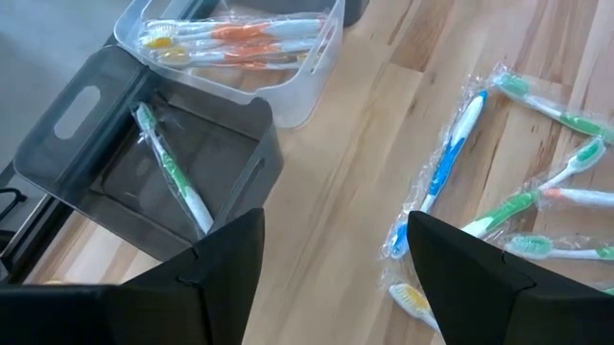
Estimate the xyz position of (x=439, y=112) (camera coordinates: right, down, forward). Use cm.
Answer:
(12.7, -6.1, 30.1)

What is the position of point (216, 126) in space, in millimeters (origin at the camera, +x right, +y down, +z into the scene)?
(-98, -51, 328)

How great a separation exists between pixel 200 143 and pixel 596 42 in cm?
40.7

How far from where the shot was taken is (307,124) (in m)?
0.32

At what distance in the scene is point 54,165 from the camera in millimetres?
282

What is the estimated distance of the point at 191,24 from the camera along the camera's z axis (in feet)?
1.01

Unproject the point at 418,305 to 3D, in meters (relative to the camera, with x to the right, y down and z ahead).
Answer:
(0.085, 0.101, 0.240)

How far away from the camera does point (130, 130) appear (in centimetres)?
33.7

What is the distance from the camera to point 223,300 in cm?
6.9

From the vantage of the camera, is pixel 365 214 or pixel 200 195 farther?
pixel 200 195

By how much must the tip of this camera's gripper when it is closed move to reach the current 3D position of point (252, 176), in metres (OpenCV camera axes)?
(-0.053, -0.018, 0.130)

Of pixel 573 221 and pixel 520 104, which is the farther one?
pixel 520 104

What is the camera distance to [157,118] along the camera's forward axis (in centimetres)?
33.8

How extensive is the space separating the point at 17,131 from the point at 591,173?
2021 mm

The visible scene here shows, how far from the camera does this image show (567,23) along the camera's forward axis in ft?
1.03

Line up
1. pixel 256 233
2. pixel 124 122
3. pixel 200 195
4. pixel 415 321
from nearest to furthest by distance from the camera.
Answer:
pixel 256 233, pixel 415 321, pixel 200 195, pixel 124 122

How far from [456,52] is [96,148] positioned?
15.16 inches

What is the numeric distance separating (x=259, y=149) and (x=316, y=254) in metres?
0.11

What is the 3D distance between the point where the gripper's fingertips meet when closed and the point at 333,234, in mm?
170

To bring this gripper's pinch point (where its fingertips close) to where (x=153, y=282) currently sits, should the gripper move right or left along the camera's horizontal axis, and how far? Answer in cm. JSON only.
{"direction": "left", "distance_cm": 4.0}

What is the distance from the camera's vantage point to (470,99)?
0.30 metres

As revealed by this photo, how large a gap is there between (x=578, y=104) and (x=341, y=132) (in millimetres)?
219

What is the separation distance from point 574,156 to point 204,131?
1.123 feet

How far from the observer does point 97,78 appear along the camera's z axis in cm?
28.9

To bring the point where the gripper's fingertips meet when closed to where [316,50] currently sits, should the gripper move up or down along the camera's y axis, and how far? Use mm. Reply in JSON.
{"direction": "up", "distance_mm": 124}

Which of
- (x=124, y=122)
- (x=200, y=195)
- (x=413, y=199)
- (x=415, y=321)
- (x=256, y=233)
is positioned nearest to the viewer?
(x=256, y=233)

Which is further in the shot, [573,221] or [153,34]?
[153,34]
